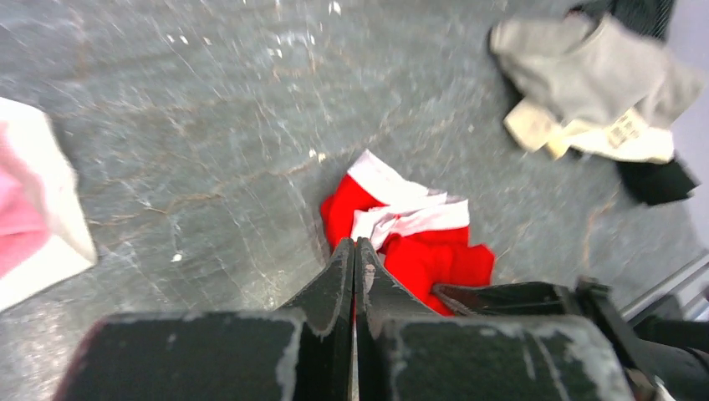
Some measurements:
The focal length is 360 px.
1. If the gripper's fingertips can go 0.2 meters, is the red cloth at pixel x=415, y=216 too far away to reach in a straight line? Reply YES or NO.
NO
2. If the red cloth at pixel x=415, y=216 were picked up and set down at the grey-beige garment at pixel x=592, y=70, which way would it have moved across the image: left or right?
Right
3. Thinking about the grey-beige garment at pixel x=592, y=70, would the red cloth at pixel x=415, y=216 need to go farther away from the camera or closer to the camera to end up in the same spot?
Farther
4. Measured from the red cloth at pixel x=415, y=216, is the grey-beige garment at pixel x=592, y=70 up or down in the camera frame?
Up
